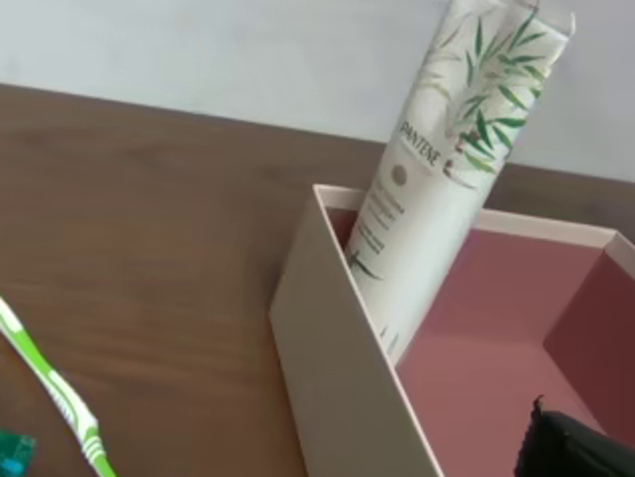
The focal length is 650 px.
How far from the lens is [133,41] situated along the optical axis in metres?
0.554

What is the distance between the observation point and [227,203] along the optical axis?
491 mm

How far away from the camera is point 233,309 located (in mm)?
389

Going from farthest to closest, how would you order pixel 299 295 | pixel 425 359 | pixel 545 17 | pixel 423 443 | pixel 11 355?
pixel 425 359 > pixel 299 295 > pixel 11 355 > pixel 545 17 > pixel 423 443

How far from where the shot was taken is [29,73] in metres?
0.544

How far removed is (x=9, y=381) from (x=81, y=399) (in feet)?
0.117

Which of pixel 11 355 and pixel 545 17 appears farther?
pixel 11 355

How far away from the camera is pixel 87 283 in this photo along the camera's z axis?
36.4 cm

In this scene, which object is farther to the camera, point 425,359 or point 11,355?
point 425,359

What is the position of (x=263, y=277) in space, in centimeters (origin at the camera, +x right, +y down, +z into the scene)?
(-3.7, 2.5, 42.6)

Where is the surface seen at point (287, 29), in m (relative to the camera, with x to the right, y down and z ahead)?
(-0.028, -0.189, 0.587)

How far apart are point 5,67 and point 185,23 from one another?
16.6 centimetres

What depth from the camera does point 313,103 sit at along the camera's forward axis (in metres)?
0.637

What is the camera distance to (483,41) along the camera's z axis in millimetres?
274

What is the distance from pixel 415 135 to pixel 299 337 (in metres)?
0.116

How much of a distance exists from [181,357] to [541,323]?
0.235 m

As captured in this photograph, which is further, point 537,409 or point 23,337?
point 537,409

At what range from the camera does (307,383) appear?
0.321m

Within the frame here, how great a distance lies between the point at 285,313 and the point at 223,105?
311 mm

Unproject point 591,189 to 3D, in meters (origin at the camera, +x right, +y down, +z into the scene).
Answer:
(0.281, -0.052, 0.741)

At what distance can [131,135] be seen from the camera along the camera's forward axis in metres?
0.534

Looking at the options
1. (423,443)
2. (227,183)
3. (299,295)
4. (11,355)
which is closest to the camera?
(423,443)

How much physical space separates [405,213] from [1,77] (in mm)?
422
